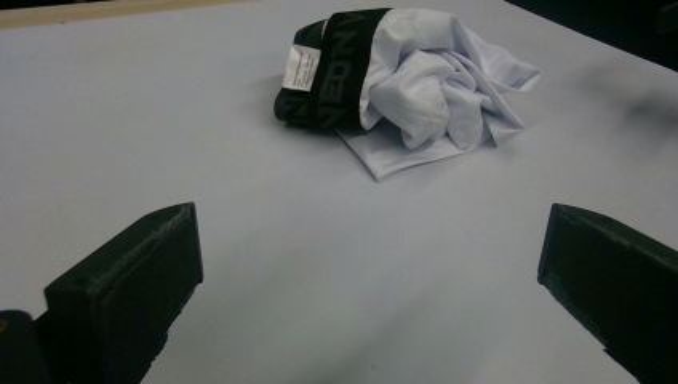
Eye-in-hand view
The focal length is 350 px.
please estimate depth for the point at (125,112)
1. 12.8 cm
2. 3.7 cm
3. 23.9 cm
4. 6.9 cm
3. 23.9 cm
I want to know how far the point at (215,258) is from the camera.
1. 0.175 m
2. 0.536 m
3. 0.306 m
1. 0.175 m
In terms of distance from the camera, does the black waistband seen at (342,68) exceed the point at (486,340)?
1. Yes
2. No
1. Yes
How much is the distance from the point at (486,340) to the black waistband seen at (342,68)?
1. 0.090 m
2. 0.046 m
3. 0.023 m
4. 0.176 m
4. 0.176 m
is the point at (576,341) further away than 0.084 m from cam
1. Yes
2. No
1. Yes
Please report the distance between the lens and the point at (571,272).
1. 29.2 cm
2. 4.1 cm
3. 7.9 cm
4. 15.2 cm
3. 7.9 cm
